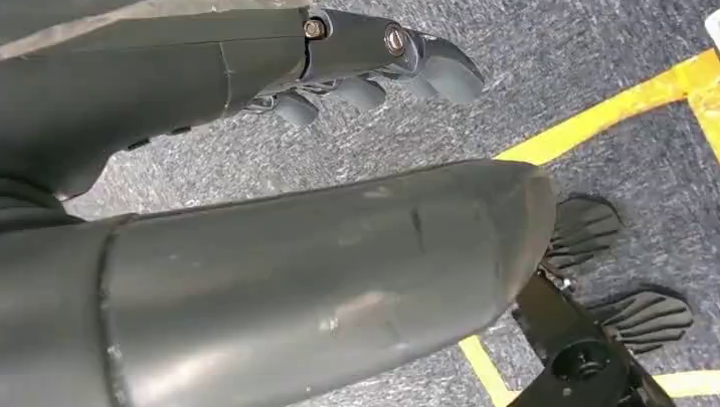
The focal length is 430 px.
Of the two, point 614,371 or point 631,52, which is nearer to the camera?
point 614,371

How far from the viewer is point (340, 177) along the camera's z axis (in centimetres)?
74.7

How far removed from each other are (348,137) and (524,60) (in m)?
0.290

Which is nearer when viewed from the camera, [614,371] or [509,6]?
[614,371]

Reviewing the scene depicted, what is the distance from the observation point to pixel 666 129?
20.22 inches

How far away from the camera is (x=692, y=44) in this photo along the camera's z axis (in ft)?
1.562

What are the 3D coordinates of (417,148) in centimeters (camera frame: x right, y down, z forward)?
(9.0, -8.6, 66.7)

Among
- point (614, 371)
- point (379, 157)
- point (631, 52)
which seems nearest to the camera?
point (614, 371)

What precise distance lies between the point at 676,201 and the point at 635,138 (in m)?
0.096

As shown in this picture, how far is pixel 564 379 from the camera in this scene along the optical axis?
32.2 cm

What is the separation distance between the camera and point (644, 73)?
0.505m

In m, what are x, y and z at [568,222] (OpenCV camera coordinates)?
(0.291, 0.027, 0.598)

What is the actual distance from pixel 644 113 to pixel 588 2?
0.489 feet

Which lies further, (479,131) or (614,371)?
(479,131)

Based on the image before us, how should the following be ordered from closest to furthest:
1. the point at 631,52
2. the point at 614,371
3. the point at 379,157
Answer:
the point at 614,371, the point at 631,52, the point at 379,157

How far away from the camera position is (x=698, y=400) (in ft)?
1.989

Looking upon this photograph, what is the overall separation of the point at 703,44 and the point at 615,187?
186 millimetres

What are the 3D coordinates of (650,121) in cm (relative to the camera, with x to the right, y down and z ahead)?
(35.3, -10.0, 51.8)

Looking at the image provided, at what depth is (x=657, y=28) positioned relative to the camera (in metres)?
0.485

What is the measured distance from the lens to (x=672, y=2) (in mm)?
471

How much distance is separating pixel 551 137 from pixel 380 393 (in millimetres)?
634

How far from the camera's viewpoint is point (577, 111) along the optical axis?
1.808 feet

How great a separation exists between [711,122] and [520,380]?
19.51 inches
